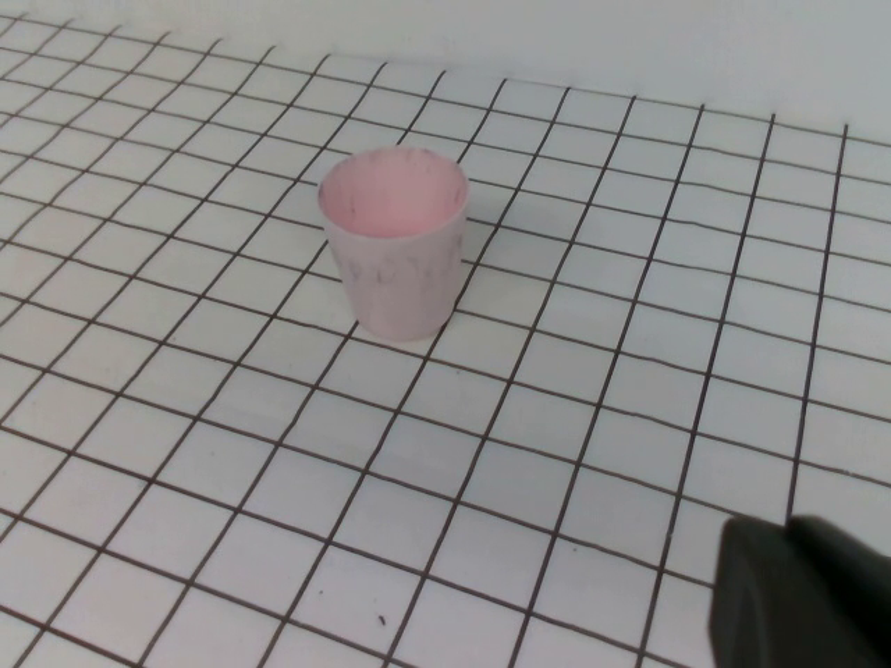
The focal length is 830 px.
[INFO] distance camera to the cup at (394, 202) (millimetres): 471
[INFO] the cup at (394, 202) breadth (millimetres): 69
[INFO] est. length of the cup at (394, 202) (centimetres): 10.7
